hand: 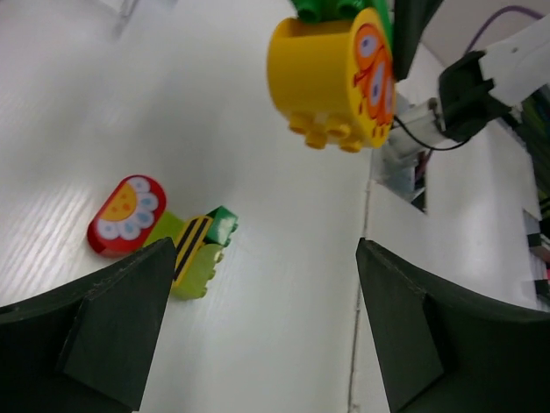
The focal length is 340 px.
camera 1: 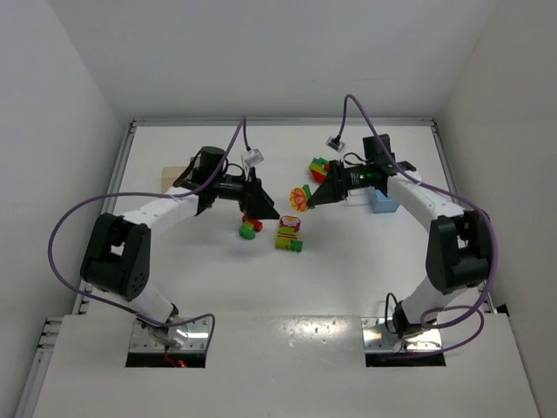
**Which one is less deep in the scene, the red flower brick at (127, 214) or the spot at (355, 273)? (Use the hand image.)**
the red flower brick at (127, 214)

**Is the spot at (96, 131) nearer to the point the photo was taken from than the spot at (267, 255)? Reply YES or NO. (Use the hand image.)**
YES

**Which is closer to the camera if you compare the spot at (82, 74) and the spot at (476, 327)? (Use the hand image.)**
the spot at (476, 327)

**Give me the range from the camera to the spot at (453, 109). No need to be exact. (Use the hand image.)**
426 millimetres

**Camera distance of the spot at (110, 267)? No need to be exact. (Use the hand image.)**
110 millimetres

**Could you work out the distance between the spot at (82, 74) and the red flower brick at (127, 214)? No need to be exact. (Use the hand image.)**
137 millimetres

